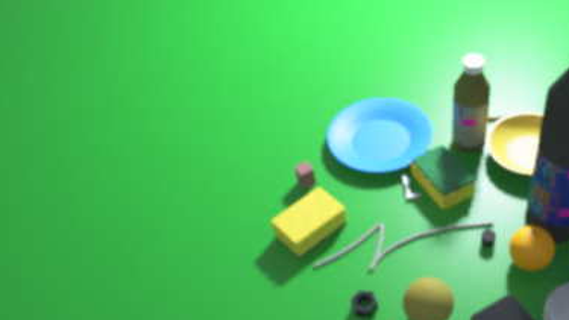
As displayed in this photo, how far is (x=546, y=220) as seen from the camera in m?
0.85

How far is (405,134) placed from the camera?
107.3cm

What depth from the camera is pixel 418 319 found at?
0.79m

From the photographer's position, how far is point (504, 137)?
1.02 metres

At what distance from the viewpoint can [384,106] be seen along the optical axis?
1.11 meters

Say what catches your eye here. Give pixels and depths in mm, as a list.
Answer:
- bottle (471, 106): 955 mm
- plate (380, 134): 1083 mm

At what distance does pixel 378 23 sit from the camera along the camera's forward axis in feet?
4.30

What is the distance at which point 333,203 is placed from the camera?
94.8cm

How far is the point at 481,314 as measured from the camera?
2.653ft
